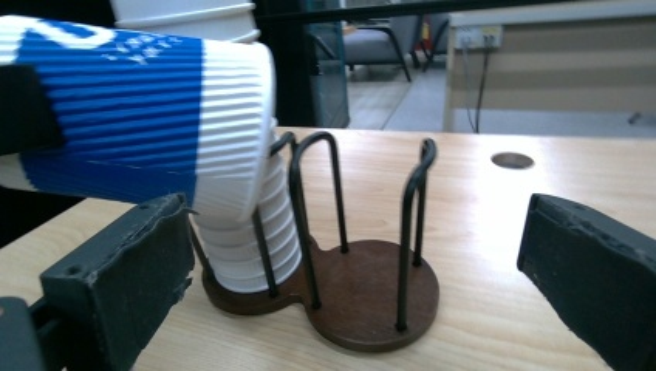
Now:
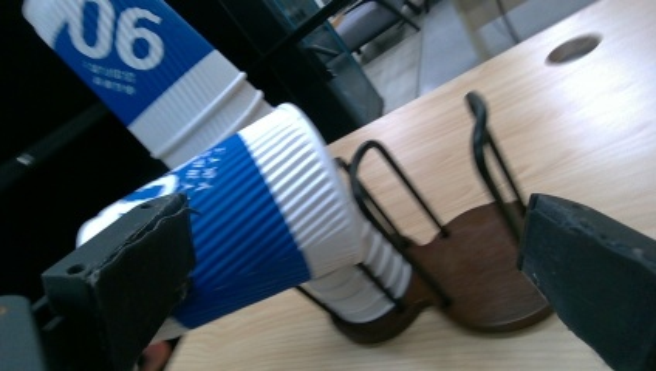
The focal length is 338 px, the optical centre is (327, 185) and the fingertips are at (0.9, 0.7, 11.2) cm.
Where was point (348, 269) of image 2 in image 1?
[248, 235]
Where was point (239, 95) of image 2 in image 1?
[236, 19]
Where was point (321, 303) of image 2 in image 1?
[203, 256]
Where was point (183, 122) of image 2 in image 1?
[168, 11]
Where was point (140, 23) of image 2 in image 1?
out of view
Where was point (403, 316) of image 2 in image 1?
[272, 301]
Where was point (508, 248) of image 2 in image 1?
[388, 284]
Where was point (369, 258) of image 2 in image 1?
[272, 234]
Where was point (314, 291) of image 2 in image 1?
[202, 240]
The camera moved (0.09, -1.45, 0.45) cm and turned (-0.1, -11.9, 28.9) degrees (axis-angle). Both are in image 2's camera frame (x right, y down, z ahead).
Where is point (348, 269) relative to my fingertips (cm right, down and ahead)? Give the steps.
In image 1: (248, 235)
Lens distortion: small
Corrected for the turn = (248, 235) rotated by (0.1, 11.9, -28.9) degrees = (350, 248)
Parallax in y = 248 - 269 = -21 px
Pixels from centre = 248 - 185 = 63 px
Depth = (focal length * move down - pixels from centre * move ahead) / parallax = (338 * (-1.45) - 63 * 0.45) / (-21) = (-490.1 - 28.35) / (-21) = -518.45 / (-21) = 24.7 cm
Right of the camera = (x - centre x) * depth / focal length = (348 - 327) * 24.7 / 338 = 1.5 cm
Down from the camera = (y - centre y) * depth / focal length = (269 - 185) * 24.7 / 338 = 6.1 cm
Offset = (right, down, depth) - fingertips = (1.5, 6.1, 24.7) - (0.9, 0.7, 11.2) = (0.6, 5.4, 13.5) cm
Between the fingers? no
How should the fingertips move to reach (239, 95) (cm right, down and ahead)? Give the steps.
In image 1: (236, 19)
Lens distortion: small
Corrected for the turn = (236, 19) rotated by (0.1, 11.9, -28.9) degrees = (241, 72)
Parallax in y = 72 - 95 = -23 px
Pixels from centre = 72 - 185 = -113 px
Depth = (focal length * move down - pixels from centre * move ahead) / parallax = (338 * (-1.45) - (-113) * 0.45) / (-23) = (-490.1 - (-50.85)) / (-23) = -439.25 / (-23) = 19.1 cm
Right of the camera = (x - centre x) * depth / focal length = (239 - 327) * 19.1 / 338 = -5.0 cm
Down from the camera = (y - centre y) * depth / focal length = (95 - 185) * 19.1 / 338 = -5.1 cm
Offset = (right, down, depth) - fingertips = (-5.0, -5.1, 19.1) - (0.9, 0.7, 11.2) = (-5.9, -5.8, 7.9) cm
Between the fingers? no
